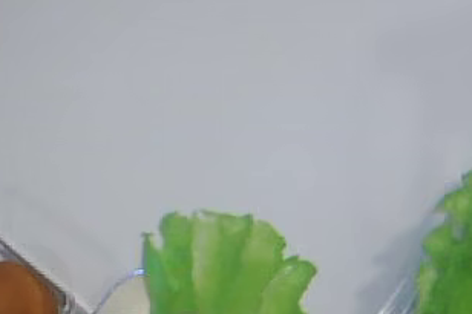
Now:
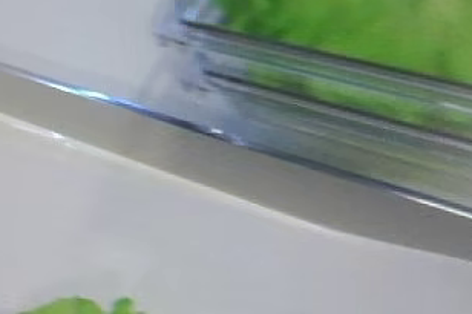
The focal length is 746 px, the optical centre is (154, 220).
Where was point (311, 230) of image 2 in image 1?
out of view
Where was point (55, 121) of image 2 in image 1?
out of view
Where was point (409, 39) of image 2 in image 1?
out of view
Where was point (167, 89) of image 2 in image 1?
out of view
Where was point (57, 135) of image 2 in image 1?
out of view
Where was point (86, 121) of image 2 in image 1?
out of view
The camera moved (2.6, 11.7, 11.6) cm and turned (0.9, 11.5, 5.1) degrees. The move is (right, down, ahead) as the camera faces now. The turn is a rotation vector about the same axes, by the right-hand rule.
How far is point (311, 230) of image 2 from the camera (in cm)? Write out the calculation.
In image 1: out of view, so can't triangulate
Estimated depth ≈ 23.7 cm
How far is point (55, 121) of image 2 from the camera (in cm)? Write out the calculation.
In image 1: out of view, so can't triangulate
Estimated depth ≈ 28.8 cm
